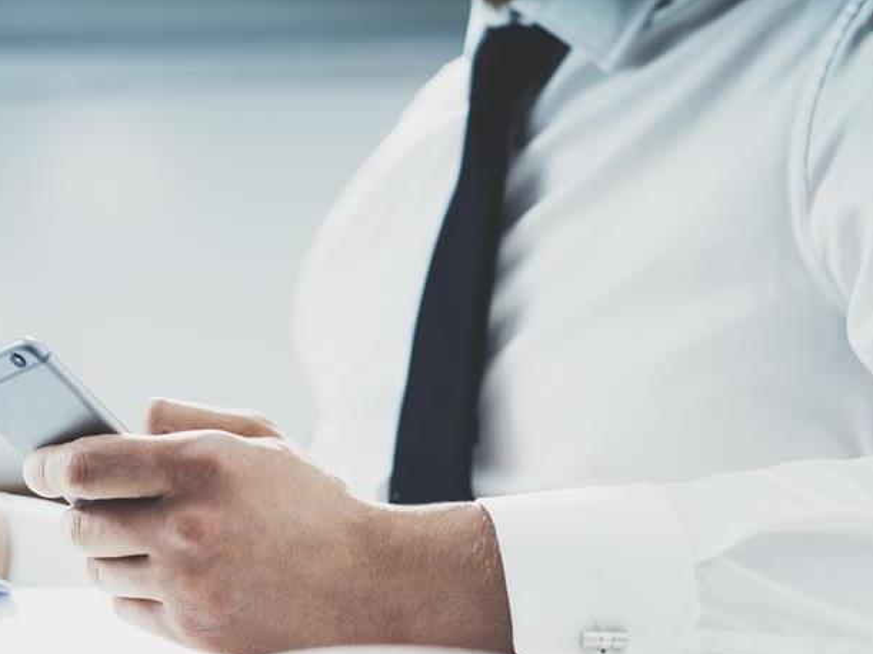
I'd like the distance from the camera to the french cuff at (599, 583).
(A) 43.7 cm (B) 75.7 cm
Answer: (B)
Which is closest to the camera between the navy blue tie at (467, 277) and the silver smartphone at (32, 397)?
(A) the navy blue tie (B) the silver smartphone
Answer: (B)
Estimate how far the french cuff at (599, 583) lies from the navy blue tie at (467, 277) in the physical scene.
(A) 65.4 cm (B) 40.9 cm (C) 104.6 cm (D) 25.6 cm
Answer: (D)
